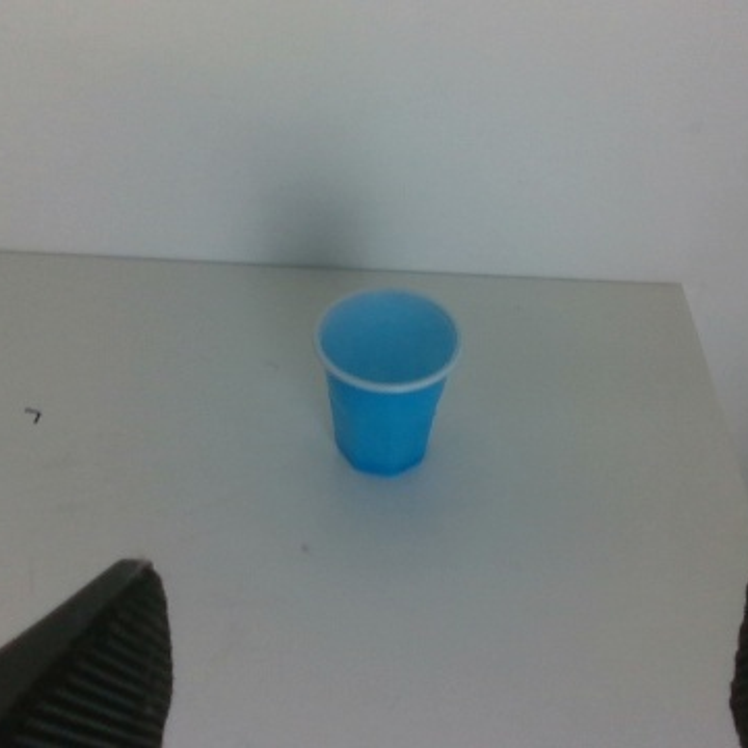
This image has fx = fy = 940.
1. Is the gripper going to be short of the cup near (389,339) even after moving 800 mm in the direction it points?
no
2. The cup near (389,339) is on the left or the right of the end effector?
left
